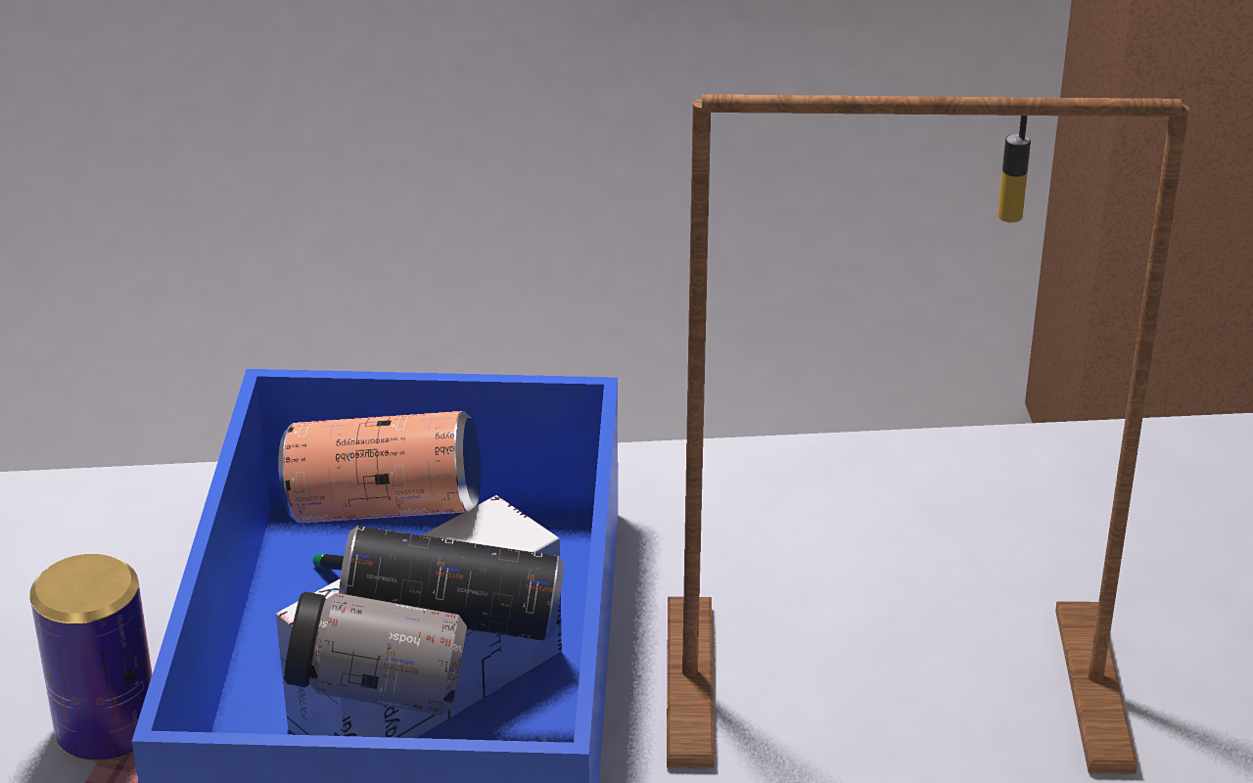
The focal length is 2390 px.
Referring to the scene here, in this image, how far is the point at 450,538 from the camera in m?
1.54

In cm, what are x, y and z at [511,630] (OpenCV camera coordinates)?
(-7.1, 14.7, 146.4)

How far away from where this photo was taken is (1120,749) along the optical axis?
1508mm

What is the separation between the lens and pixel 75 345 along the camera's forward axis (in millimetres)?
3238

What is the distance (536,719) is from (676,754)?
0.10m

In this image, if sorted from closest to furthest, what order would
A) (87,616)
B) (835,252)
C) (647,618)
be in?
(87,616) → (647,618) → (835,252)

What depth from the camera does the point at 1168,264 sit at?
2747mm

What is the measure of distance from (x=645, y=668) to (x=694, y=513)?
0.497 feet

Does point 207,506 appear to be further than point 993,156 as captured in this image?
No

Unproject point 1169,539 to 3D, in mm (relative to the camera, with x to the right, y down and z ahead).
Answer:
(388, 106, 1705)

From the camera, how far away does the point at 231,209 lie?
11.617 feet

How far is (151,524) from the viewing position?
1.72 metres

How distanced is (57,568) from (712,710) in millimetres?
424

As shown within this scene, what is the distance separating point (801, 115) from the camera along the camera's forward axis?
3.79 meters

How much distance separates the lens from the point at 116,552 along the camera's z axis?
5.551 feet

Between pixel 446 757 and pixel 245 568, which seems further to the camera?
pixel 245 568

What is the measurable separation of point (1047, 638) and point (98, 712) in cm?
62.8
